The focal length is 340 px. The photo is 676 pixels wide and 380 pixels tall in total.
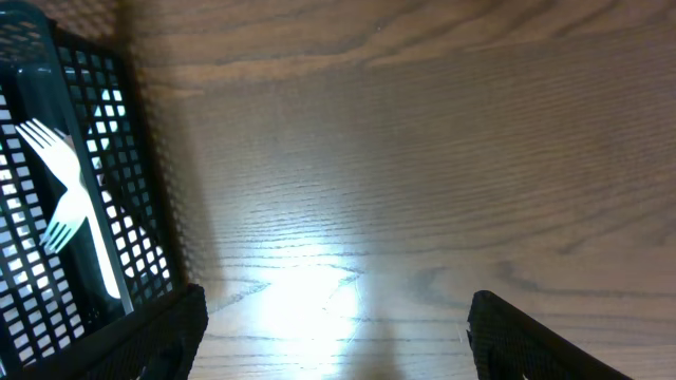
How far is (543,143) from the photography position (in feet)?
0.906

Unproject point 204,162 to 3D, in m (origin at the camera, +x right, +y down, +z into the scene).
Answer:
(-0.117, -0.024, 0.306)

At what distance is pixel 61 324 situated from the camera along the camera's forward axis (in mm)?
313

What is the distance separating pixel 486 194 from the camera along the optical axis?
290mm

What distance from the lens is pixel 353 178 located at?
297 millimetres

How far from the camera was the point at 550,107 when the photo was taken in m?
0.270

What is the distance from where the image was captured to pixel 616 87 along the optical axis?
26.2cm

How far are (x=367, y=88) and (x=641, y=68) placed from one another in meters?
0.208

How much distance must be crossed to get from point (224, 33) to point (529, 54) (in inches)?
9.55

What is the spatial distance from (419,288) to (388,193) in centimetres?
9.5

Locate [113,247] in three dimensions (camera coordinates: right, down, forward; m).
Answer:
(-0.155, 0.041, 0.238)

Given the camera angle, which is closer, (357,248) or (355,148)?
(355,148)

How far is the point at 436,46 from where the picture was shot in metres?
0.267

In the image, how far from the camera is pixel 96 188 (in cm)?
23.0

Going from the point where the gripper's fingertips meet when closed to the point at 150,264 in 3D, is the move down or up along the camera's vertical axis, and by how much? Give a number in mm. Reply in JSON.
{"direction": "down", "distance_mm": 29}

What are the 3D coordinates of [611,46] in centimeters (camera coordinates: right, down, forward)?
(20.9, -10.7, 25.6)

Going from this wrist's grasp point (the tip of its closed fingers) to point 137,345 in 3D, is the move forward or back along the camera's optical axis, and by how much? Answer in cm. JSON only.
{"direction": "back", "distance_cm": 3.0}

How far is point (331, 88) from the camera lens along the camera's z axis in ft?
0.924

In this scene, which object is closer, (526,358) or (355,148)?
(526,358)

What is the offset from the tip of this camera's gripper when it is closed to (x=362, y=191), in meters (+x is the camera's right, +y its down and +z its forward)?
(0.025, -0.032, 0.204)

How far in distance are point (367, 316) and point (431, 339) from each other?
0.065 metres

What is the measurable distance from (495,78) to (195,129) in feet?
0.830

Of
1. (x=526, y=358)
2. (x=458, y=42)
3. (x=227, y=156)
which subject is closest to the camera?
(x=526, y=358)

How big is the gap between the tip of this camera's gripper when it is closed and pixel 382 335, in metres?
0.262

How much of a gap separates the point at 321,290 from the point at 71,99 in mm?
244

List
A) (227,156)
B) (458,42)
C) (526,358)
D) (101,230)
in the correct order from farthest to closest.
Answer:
(227,156), (458,42), (101,230), (526,358)
